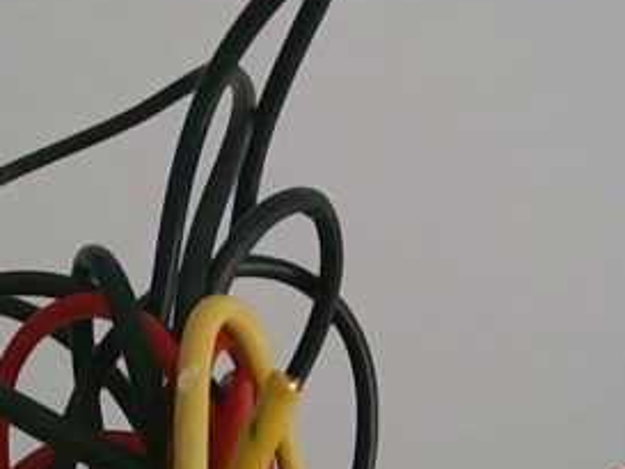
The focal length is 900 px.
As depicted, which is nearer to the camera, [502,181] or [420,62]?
[420,62]

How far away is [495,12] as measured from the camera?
2.125 ft

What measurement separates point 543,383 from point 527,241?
12.9 cm

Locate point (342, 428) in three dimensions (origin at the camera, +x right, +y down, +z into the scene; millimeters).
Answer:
(21, 146, 672)

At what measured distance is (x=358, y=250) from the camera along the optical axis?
64.5cm

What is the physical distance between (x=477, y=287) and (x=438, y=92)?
15.5cm

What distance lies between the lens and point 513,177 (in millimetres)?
690

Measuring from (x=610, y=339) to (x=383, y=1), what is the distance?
35.7 cm

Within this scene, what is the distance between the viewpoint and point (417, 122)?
641 mm

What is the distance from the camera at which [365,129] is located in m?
0.624

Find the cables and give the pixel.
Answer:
[159,408]

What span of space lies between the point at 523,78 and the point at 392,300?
18.4cm

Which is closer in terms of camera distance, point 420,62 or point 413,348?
point 420,62

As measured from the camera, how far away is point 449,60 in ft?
2.102

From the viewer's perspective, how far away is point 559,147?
701mm

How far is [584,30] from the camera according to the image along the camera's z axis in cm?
68.4

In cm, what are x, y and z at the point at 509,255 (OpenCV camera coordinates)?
(14.8, 1.7, 70.7)
